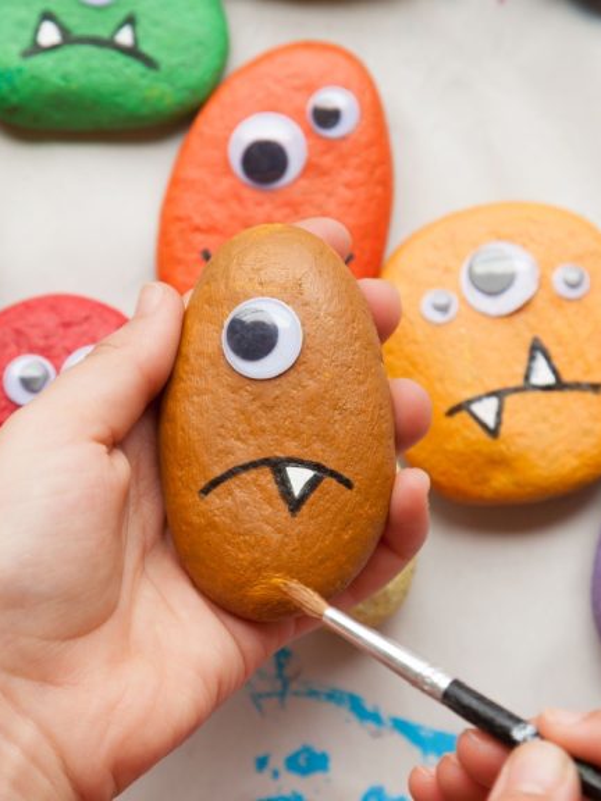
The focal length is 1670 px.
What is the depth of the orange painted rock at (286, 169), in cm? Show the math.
Edges: (355, 55), (356, 276)
Physical size ≈ 4.7 cm
Apparent size = √((356 − 355)² + (276 − 55)²) = 221 px
Distance from the camera = focal length × physical size ÷ apparent size = 1670 × 4.7 ÷ 221 = 35.5 cm
